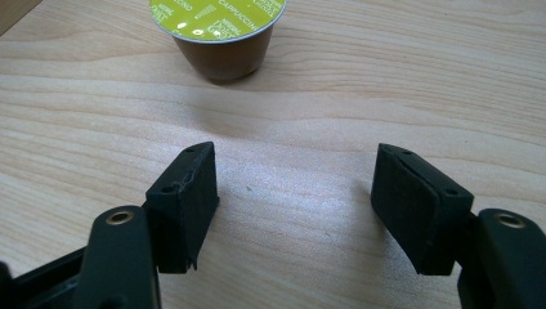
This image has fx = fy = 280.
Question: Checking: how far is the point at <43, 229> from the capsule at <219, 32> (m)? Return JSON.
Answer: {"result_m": 0.095}

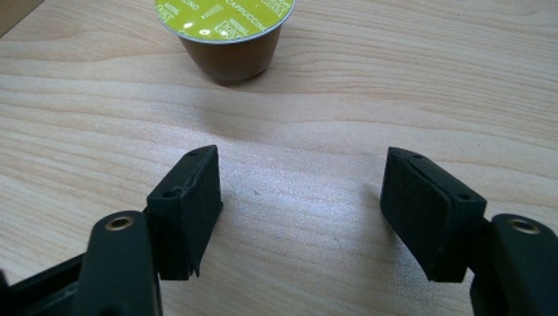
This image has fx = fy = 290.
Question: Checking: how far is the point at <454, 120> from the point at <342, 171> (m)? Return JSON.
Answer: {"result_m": 0.058}

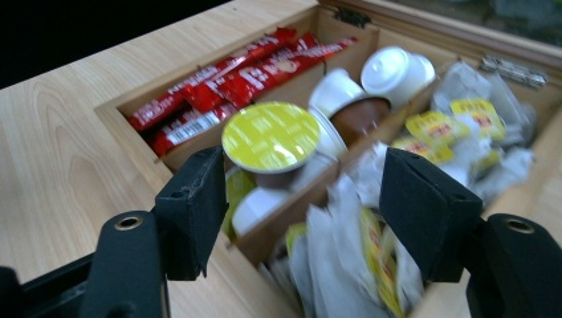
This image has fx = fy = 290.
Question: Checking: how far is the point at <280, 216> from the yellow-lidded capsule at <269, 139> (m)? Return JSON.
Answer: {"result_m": 0.040}

